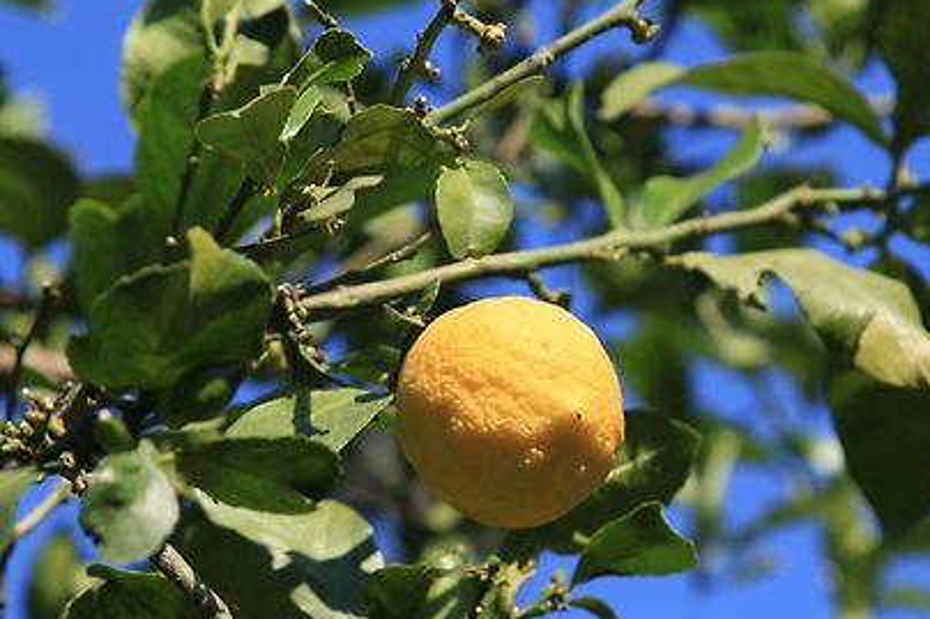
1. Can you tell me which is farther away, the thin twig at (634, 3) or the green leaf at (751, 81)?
The green leaf
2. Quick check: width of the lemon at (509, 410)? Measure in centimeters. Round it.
~6 cm
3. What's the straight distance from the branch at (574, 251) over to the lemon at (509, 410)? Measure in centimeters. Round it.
~14 cm
